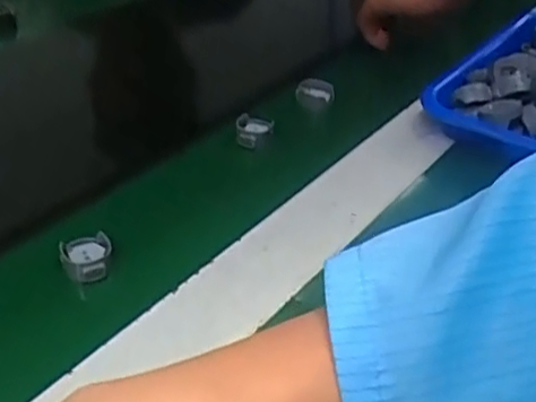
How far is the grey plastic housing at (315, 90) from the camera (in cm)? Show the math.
Edge pixels: (295, 92), (334, 92)
Physical size ≈ 3.1 cm
Size in the image = 334 - 295 = 39 px
Focal length ≈ 700 px
Depth = focal length · physical size / size in the image = 700 · 3.1 / 39 = 55.6 cm
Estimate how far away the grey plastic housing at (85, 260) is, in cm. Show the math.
Edge pixels: (58, 250), (112, 250)
Physical size ≈ 2.8 cm
Size in the image = 112 - 58 = 54 px
Depth = focal length · physical size / size in the image = 700 · 2.8 / 54 = 36.3 cm
